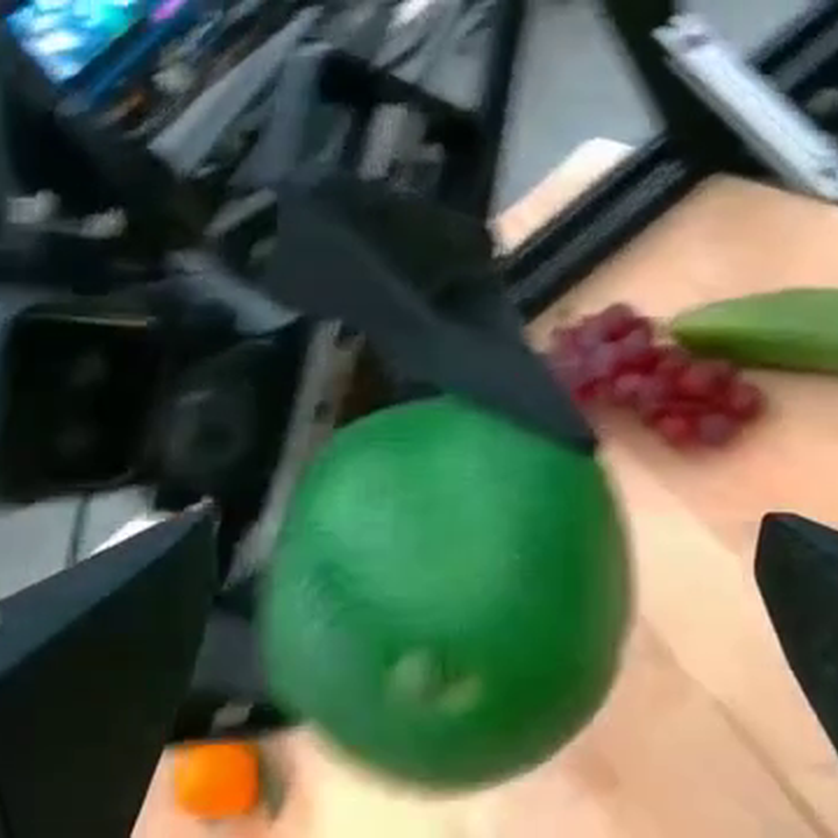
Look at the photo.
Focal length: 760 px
Query: How far must the arm move sideways so the gripper is aligned with the orange pepper in centimetres?
Result: Left by 11.0 centimetres.
Query: gripper pushed 40 centimetres where it points... still short of the orange pepper? Write 1 for yes and 0 for no.
Result: 0
Query: Tell me the horizontal and vertical moves to align the end effector with the green lime at pixel (445, 594). (Unit: centimetres)
Result: Left by 0.5 centimetres and down by 0.5 centimetres.
Query: From this vantage point, how far off is the green lime at pixel (445, 594) in centimetres?
Result: 11.0 centimetres.
Query: In the wrist camera image, does the gripper need to move up or down to point straight at the orange pepper?
Result: Down.
